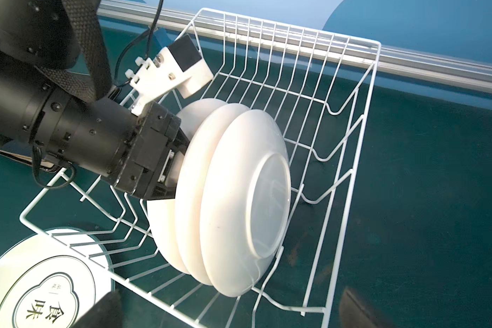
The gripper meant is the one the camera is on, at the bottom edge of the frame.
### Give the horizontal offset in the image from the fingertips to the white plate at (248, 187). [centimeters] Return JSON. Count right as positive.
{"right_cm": 2.4}

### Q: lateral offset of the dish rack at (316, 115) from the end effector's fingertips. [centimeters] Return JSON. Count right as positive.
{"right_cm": 18.1}

